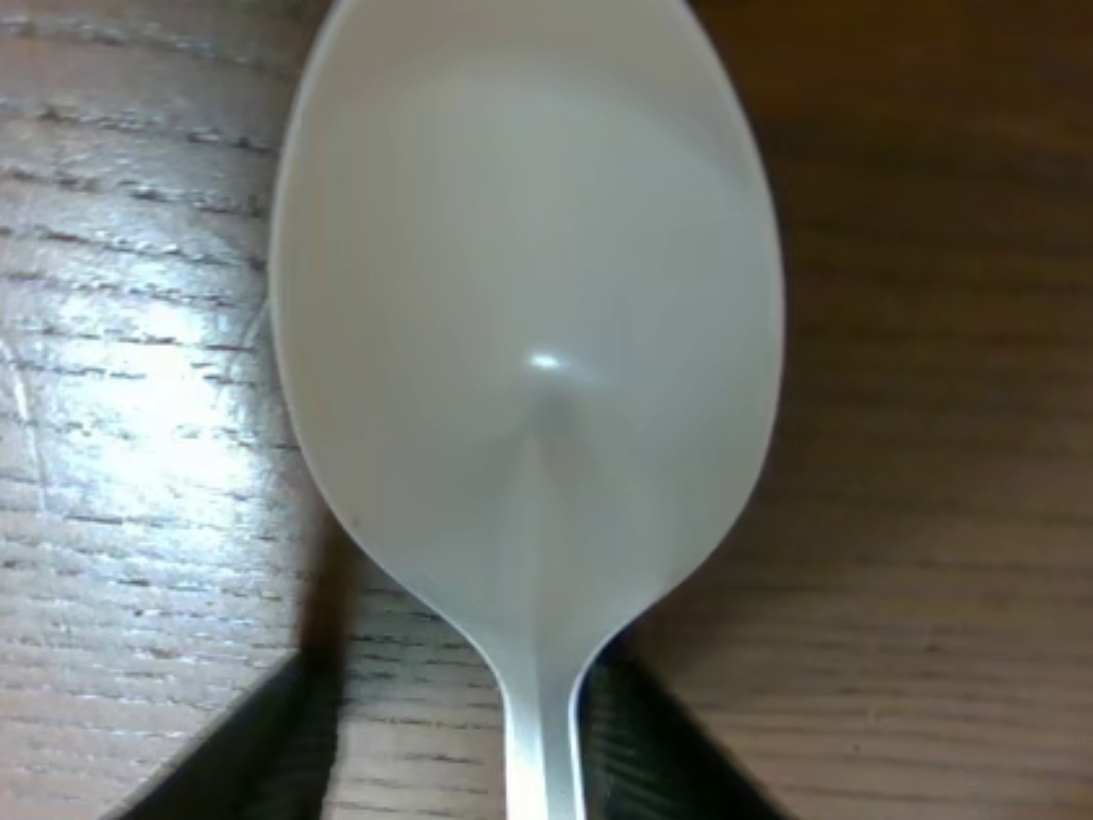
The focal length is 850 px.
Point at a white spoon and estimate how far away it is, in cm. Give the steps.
Pixel: (528, 299)
Endpoints: (292, 412), (772, 412)
Span in pixels = 772 - 292 = 480 px
Real span: about 4.2 cm
Distance = focal length * real span / span in pixels = 850 * 4.2 / 480 = 7.4 cm
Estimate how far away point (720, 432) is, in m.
0.075
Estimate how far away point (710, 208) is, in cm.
6.6
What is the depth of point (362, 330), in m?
0.071
